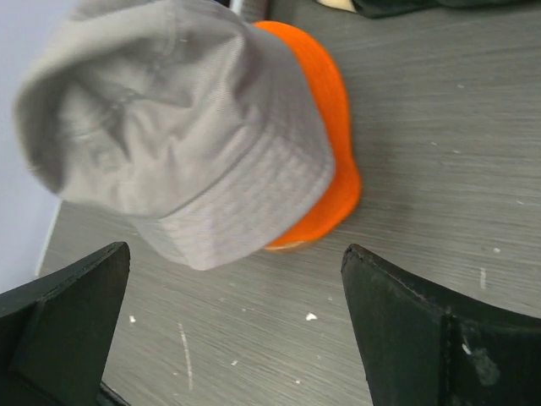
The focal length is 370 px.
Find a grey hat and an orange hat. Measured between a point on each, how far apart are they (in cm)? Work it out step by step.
Grey hat: at (171, 126), depth ≈ 21.1 cm
Orange hat: at (337, 202), depth ≈ 28.5 cm
Gap in the image plane ≈ 12.4 cm
Depth gap = 28.5 - 21.1 = 7.4 cm
Total distance = sqrt(gap in the image plane^2 + depth gap^2) = sqrt(12.4^2 + 7.4^2) = 14.4 cm
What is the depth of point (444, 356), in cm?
7.5
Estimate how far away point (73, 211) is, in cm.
70.4
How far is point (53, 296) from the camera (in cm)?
9.1
